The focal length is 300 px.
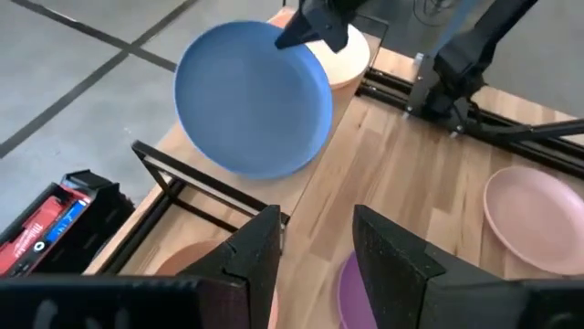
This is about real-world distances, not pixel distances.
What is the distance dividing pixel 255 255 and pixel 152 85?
200.2 cm

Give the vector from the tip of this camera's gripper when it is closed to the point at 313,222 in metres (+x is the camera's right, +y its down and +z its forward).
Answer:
(0.023, 0.074, 0.389)

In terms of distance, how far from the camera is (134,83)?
1.798 metres

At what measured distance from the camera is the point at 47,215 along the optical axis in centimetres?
91.9

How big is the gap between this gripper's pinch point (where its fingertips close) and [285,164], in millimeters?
256

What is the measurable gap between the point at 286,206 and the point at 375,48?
1.154 ft

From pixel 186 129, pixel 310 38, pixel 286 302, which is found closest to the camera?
pixel 186 129

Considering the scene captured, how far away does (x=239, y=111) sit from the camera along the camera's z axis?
1.234 feet

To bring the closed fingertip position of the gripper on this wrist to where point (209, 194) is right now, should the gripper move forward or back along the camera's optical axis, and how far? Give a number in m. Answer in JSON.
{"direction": "forward", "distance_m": 0.246}

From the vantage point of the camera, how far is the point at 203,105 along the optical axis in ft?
1.170

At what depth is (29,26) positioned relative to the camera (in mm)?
1986

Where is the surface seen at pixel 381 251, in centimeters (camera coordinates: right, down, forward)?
(2.4, 2.3, 8.0)

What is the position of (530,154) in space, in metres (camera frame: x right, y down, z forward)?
(0.490, -0.025, 0.604)

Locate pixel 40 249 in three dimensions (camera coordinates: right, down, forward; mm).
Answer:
(-751, 243, 867)

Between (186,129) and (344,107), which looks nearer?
(186,129)

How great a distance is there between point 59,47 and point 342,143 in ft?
7.262

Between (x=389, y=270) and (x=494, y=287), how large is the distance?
3.4 cm

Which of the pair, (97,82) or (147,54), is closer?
(97,82)

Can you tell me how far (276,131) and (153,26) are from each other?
2202 mm

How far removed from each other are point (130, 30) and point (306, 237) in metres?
2.235

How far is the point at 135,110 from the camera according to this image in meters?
1.684

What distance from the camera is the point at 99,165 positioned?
1479 millimetres

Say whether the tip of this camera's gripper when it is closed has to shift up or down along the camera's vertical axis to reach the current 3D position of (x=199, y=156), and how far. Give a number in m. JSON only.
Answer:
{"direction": "up", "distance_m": 0.032}

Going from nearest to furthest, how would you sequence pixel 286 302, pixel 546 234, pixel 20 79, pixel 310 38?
pixel 310 38, pixel 286 302, pixel 546 234, pixel 20 79

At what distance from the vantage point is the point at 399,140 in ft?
2.000

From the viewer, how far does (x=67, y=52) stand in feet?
6.210
